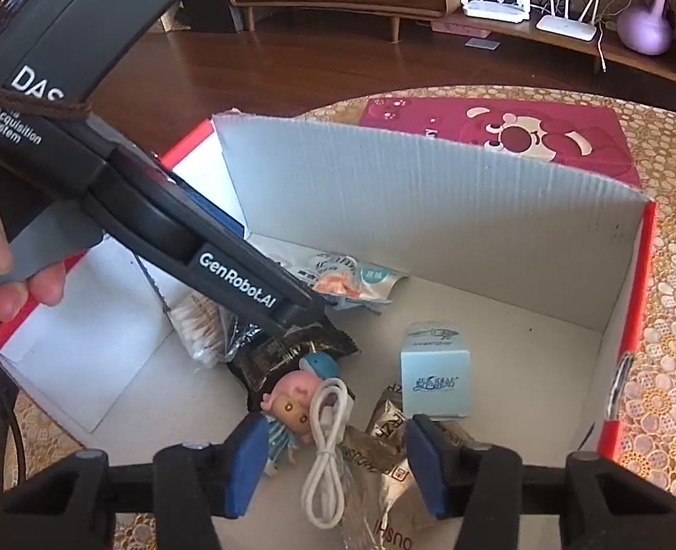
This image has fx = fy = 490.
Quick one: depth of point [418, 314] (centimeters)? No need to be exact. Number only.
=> 31
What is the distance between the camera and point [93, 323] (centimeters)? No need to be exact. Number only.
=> 27
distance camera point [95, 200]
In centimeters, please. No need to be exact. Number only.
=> 13
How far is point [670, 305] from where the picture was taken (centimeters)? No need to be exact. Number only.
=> 28
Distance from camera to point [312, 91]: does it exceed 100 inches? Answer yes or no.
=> No
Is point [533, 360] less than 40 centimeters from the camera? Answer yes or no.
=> Yes
